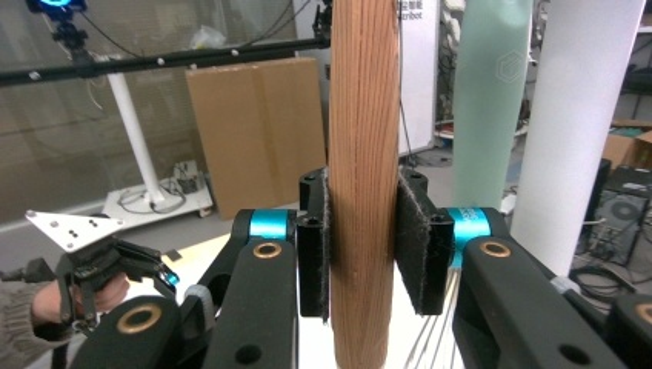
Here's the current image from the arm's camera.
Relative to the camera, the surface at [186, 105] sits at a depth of 239 cm.
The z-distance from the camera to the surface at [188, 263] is 67 cm.
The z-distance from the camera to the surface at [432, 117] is 256 cm.
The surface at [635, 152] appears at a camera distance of 197 cm.
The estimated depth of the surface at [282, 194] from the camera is 218 cm.
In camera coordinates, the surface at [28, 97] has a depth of 205 cm.
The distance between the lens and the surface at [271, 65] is 187 cm.
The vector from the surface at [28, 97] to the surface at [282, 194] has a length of 167 cm.
